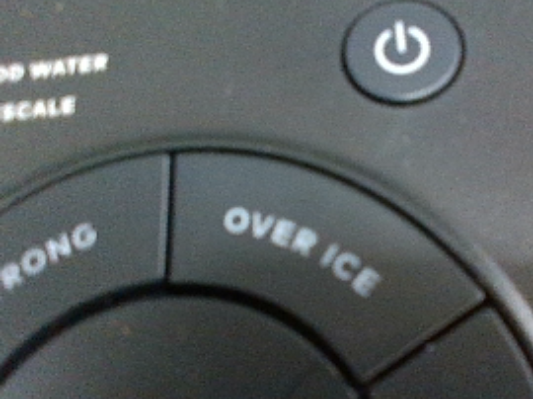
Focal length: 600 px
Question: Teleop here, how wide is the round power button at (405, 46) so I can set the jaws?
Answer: 1.2 cm

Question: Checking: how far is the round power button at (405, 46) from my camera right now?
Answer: 6.2 cm

